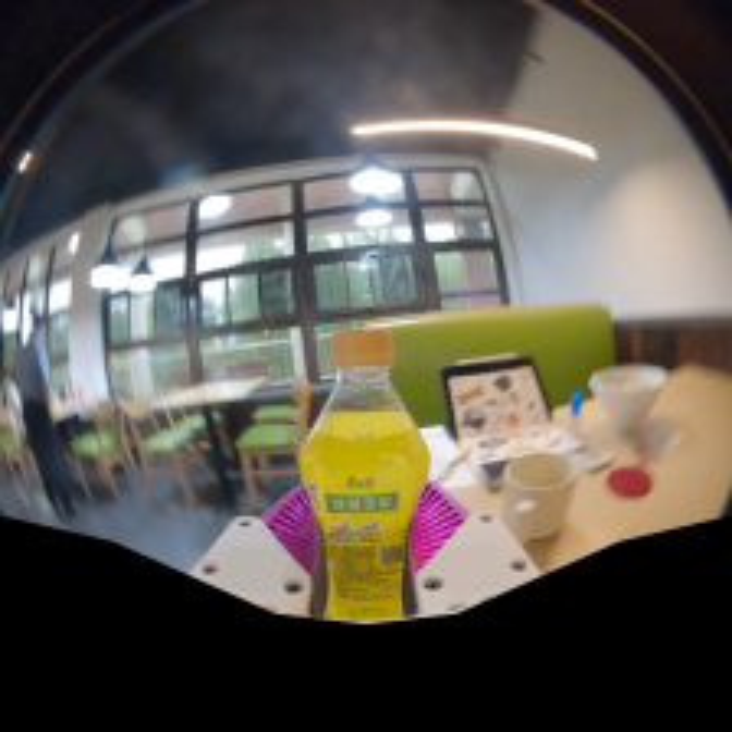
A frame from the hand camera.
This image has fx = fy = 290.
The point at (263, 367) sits 10 ft from the camera.
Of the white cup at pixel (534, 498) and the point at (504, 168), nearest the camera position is the white cup at pixel (534, 498).
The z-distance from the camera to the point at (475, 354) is 4 ft.
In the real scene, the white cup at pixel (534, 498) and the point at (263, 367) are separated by 10 ft, point to point.
